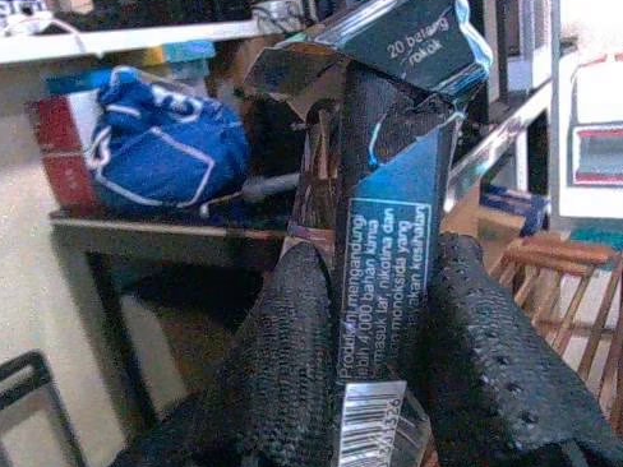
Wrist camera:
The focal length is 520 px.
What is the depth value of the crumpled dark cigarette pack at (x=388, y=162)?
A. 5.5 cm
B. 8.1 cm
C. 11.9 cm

B. 8.1 cm

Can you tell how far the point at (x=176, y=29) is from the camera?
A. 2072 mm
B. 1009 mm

B. 1009 mm

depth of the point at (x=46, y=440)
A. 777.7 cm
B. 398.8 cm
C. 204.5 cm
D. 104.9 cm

D. 104.9 cm

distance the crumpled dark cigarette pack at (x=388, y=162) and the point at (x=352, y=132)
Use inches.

0.3 in

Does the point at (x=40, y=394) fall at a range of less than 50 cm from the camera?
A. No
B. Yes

A. No

